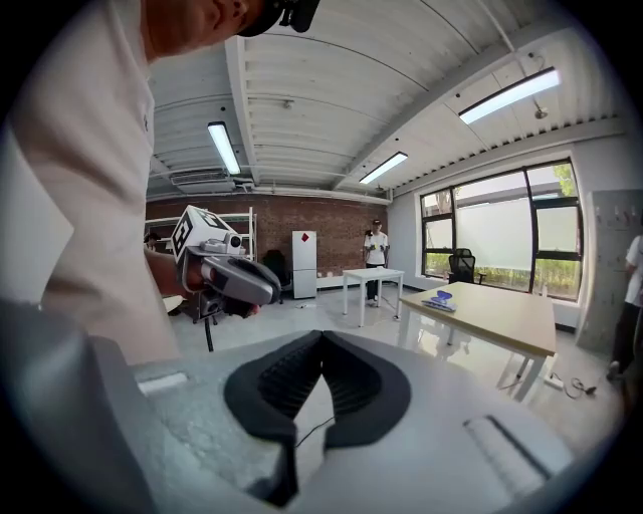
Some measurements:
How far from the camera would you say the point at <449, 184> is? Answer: 2.788 m.
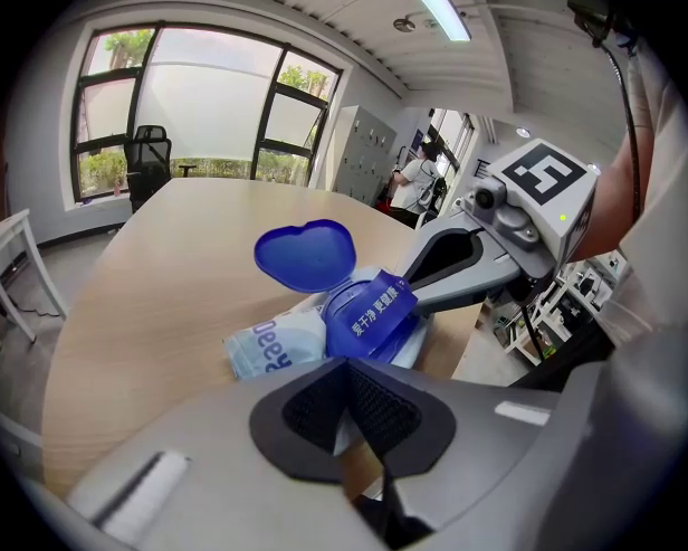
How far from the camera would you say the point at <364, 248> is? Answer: 0.402 m.
